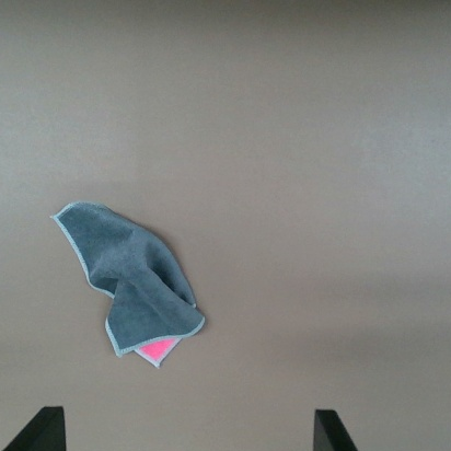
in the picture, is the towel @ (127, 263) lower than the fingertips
no
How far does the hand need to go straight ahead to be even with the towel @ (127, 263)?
35.4 cm
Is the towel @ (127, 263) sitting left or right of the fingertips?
left
